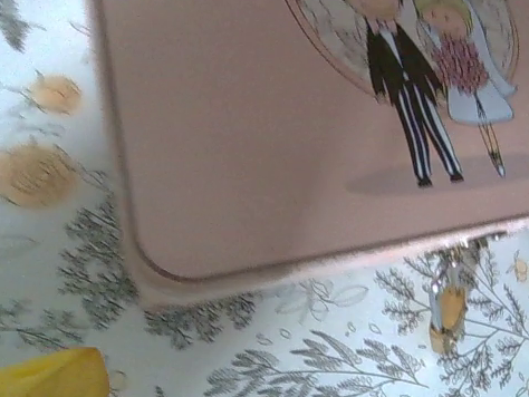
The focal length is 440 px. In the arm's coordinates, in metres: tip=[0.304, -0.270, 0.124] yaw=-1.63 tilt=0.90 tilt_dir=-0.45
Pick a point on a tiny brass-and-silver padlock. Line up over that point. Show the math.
Tiny brass-and-silver padlock: at (448, 312)
Going straight down, the gripper lands at: (214, 369)
Offset right in the image ≈ 0.127 m
Offset up in the image ≈ 0.029 m
Image right, in the arm's axes = (cos(yaw), sin(yaw)) = (cos(-1.63), sin(-1.63)) = (-0.059, -0.998)
Image up, in the arm's axes = (-sin(yaw), cos(yaw)) = (0.998, -0.059)
Move = offset right × image right + offset up × image up = 0.127 × (-0.059, -0.998) + 0.029 × (0.998, -0.059) = (0.021, -0.128) m
Goal = tip + move = (0.304, -0.270) + (0.021, -0.128) = (0.325, -0.398) m
Length of the move = √(0.021² + (-0.128)²) = 0.130 m
Lined up before moving (within 0.02 m)? 0.130 ≥ 0.02, so no
